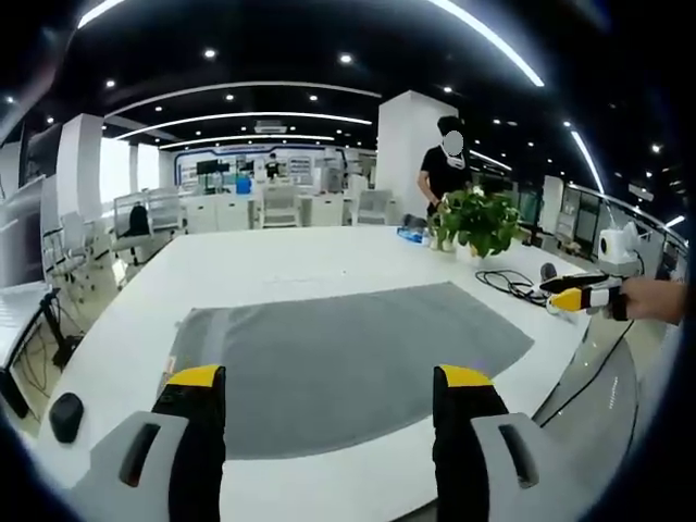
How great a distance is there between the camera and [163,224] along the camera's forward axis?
2.17 metres

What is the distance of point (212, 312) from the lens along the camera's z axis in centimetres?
43.3

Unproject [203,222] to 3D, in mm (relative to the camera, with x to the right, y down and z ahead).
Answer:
(-1655, -512, 2445)

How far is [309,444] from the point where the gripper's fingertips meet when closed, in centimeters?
18.1

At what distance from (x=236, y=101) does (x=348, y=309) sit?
17.187 feet

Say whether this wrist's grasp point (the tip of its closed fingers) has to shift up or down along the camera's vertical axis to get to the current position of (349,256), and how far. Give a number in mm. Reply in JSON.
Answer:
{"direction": "up", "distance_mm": 79}

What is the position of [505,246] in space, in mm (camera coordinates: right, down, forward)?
(595, -64, 666)

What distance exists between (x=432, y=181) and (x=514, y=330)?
1533 millimetres

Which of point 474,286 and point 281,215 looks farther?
point 281,215

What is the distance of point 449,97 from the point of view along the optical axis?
9.612 feet

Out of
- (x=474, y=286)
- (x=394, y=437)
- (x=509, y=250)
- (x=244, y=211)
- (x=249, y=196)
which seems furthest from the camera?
(x=249, y=196)

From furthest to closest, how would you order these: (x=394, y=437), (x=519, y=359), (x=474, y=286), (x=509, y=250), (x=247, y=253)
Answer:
(x=509, y=250) > (x=247, y=253) > (x=474, y=286) > (x=519, y=359) > (x=394, y=437)

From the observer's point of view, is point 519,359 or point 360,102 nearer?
point 519,359

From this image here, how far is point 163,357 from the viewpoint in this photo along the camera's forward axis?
0.940ft

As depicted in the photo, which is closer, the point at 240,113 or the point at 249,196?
the point at 249,196

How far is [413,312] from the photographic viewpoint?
0.49 metres

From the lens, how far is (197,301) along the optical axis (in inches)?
18.34

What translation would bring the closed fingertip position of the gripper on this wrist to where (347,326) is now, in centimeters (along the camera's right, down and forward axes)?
(1.9, 7.1, 31.1)

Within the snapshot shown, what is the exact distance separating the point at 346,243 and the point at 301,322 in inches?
22.89

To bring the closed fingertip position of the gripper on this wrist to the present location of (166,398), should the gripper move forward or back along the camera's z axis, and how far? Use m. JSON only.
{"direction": "back", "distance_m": 0.062}

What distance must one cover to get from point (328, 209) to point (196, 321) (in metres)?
2.63

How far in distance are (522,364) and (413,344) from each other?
0.786ft

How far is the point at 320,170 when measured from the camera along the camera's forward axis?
12.113 feet

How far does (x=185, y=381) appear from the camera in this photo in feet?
0.26

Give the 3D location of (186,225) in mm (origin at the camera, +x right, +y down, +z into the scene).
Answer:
(-1898, -479, 2386)

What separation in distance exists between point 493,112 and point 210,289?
4.98 metres

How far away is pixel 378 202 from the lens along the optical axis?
3.08 metres
